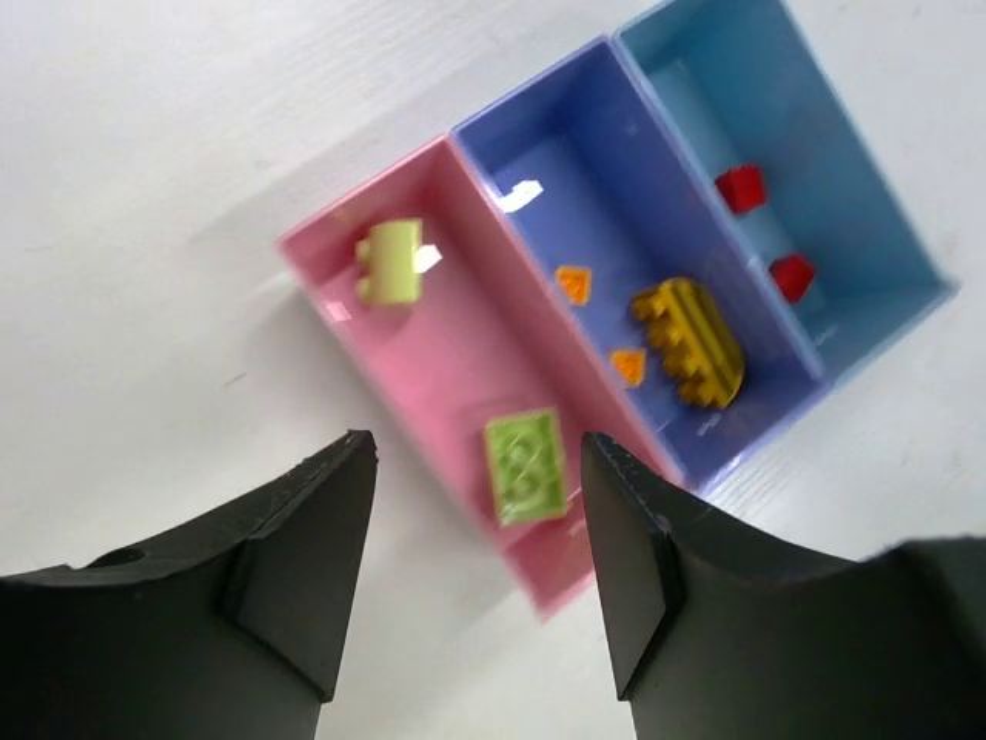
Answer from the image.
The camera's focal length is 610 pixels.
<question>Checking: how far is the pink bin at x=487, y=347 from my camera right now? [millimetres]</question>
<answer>approximately 287 millimetres</answer>
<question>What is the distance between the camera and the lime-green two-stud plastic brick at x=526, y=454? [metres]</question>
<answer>approximately 0.270 metres</answer>
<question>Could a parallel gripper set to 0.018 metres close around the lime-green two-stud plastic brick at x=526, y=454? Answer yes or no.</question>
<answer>no</answer>
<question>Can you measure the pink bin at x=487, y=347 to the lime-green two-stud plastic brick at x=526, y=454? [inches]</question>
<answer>approximately 2.1 inches</answer>
